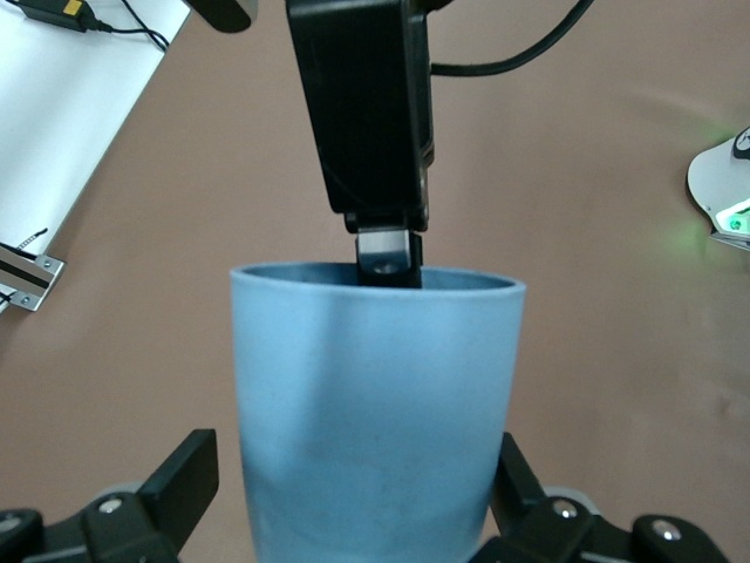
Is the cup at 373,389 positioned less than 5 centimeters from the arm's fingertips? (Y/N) N
